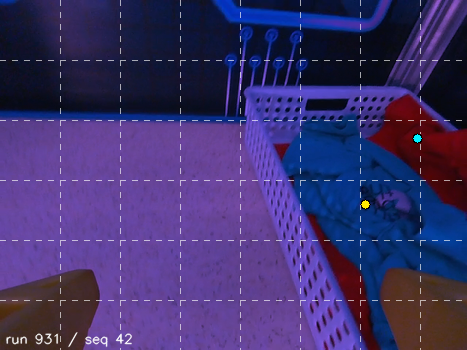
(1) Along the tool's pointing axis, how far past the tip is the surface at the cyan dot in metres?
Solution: 0.269
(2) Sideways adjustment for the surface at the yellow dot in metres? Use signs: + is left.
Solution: -0.132
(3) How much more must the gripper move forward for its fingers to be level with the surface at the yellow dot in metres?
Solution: 0.183
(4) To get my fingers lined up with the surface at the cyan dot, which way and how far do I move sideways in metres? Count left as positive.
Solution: -0.223
